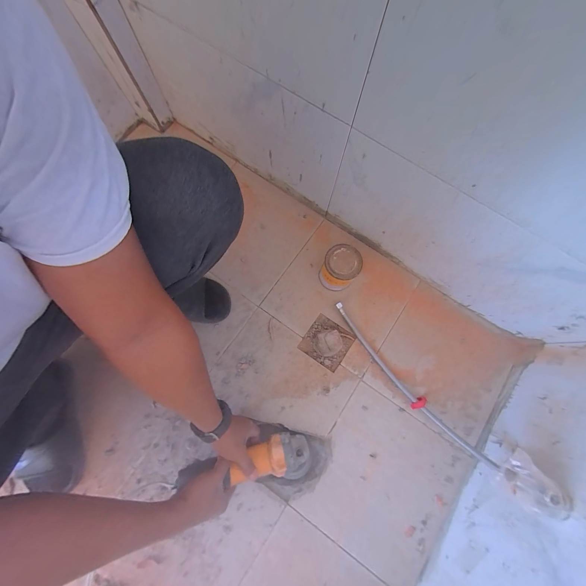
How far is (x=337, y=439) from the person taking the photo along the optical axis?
21.66 inches

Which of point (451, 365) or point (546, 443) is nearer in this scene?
point (546, 443)

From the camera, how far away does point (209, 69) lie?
1.681 feet

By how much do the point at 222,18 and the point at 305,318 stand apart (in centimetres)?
57.3

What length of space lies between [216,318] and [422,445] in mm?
543

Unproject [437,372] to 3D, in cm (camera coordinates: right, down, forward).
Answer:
(34.3, 18.8, 59.3)

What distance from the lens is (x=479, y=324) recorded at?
62.4 cm

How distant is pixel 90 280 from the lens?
208 millimetres

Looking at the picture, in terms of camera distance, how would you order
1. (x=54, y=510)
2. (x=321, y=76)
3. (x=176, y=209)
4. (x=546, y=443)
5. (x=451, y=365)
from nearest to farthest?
1. (x=176, y=209)
2. (x=54, y=510)
3. (x=321, y=76)
4. (x=546, y=443)
5. (x=451, y=365)

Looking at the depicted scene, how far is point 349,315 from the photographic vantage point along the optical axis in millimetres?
616

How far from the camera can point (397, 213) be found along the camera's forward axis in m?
0.501

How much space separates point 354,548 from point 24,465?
25.85 inches

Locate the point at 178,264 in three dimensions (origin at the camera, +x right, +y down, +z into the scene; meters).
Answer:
(-0.126, -0.032, 0.275)

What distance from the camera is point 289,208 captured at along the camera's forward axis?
2.269 feet

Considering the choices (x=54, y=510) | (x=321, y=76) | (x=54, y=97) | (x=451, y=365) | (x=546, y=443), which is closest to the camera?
(x=54, y=97)

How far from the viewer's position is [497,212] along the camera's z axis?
37.7 cm

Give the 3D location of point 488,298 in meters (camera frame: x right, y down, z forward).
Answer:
(0.431, 0.013, 0.552)

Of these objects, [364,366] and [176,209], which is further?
[364,366]

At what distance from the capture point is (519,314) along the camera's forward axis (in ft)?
1.763

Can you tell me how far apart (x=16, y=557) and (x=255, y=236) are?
0.620 meters

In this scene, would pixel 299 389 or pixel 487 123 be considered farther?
pixel 299 389

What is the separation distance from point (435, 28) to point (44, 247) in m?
0.403

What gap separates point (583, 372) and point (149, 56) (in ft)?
3.725
